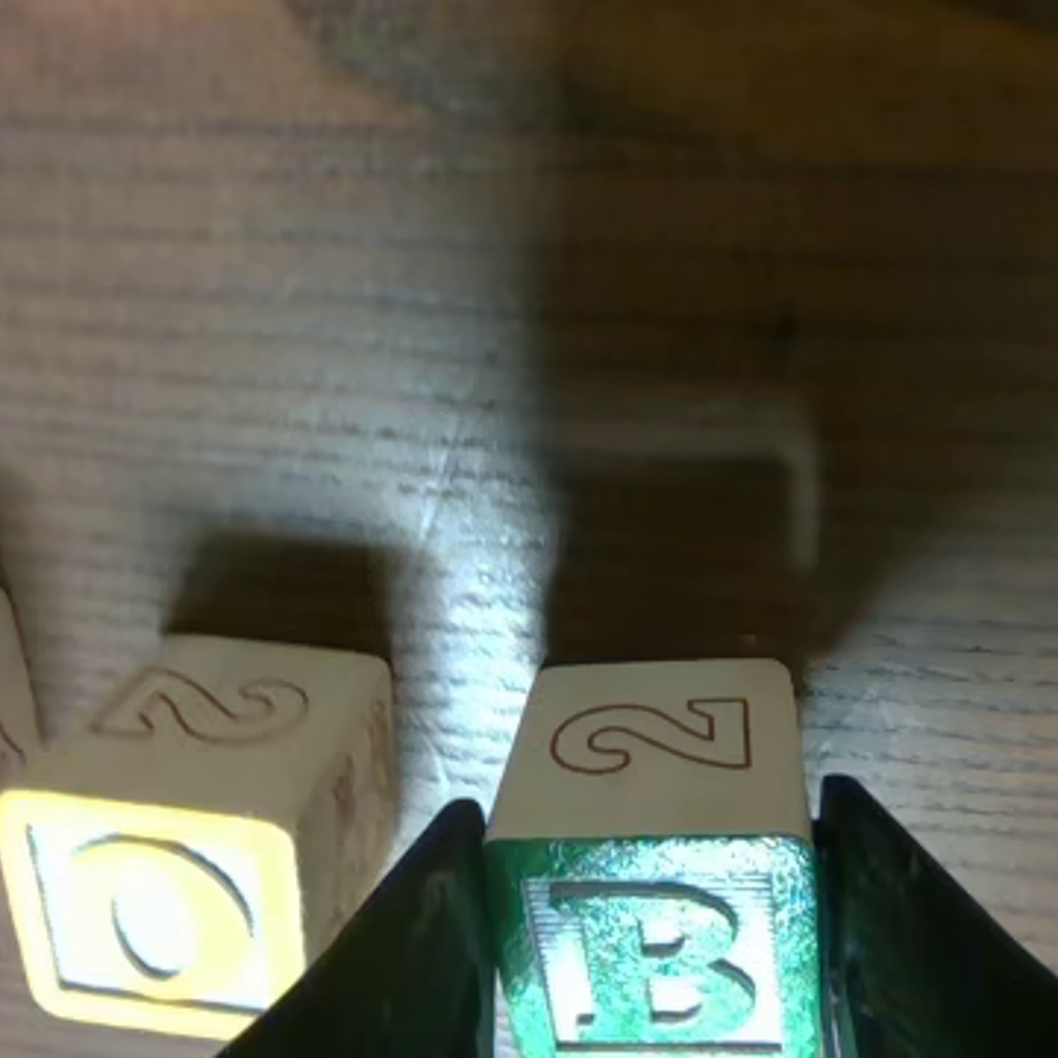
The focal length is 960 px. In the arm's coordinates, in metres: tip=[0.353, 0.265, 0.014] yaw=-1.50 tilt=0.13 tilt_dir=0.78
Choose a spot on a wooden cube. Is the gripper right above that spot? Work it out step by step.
Wooden cube: at (648, 833)
Where the gripper would land: (626, 874)
Offset right in the picture ≈ 0.003 m
Offset up in the picture ≈ 0.012 m
Picture right, in the arm's axes = (cos(yaw), sin(yaw)) = (cos(-1.50), sin(-1.50)) = (0.071, -0.997)
Picture up, in the arm's axes = (-sin(yaw), cos(yaw)) = (0.997, 0.071)
Move = offset right × picture right + offset up × picture up = 0.003 × (0.071, -0.997) + 0.012 × (0.997, 0.071) = (0.012, -0.002) m
Goal = tip + move = (0.353, 0.265) + (0.012, -0.002) = (0.365, 0.263) m
Distance to move = √(0.012² + (-0.002)²) = 0.012 m
Lined up (within 0.02 m)? 0.012 < 0.02, so yes
